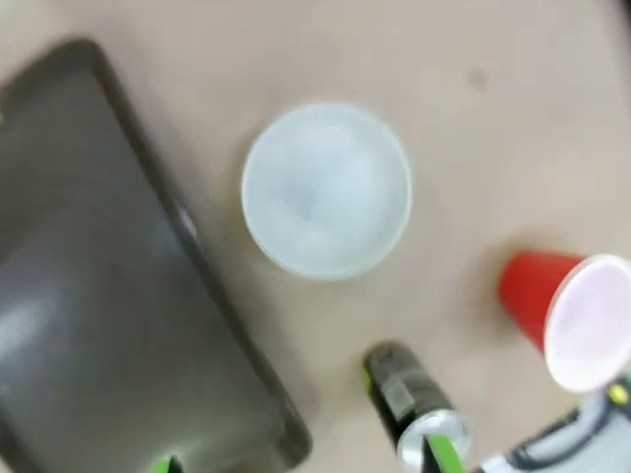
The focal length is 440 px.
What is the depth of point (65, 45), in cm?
26.6
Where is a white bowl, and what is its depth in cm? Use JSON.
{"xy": [326, 185], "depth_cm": 32.5}
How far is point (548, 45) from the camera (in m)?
0.312
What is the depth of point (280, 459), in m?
0.386
